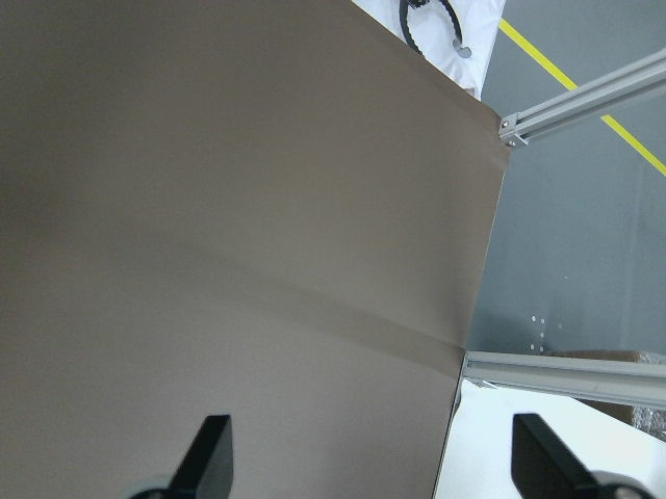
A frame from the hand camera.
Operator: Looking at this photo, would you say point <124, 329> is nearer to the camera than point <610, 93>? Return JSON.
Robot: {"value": true}
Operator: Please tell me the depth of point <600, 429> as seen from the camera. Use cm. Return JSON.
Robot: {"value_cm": 69.2}
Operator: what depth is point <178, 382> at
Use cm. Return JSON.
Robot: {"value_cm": 37.9}
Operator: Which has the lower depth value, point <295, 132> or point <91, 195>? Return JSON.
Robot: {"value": "point <91, 195>"}
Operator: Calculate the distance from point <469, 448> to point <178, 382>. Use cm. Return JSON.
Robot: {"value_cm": 34.9}
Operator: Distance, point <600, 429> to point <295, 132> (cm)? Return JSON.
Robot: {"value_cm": 60.5}
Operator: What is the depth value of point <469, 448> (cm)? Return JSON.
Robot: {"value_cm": 55.1}
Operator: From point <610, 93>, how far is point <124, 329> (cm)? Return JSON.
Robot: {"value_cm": 55.3}
